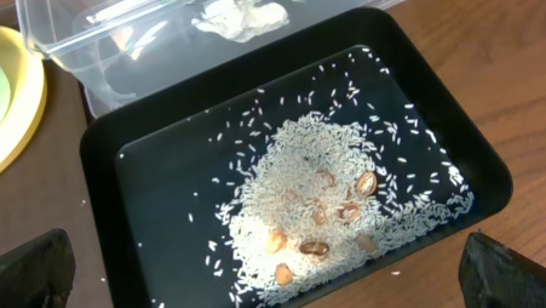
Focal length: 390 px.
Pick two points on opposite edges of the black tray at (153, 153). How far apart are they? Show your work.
Physical span ≈ 27.2 cm
Opposite edges: (103, 255), (455, 101)
Apparent span = √((455 - 103)² + (255 - 101)²) = 384 px
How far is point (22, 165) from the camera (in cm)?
34.1
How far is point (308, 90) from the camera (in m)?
0.34
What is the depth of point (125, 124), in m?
0.32
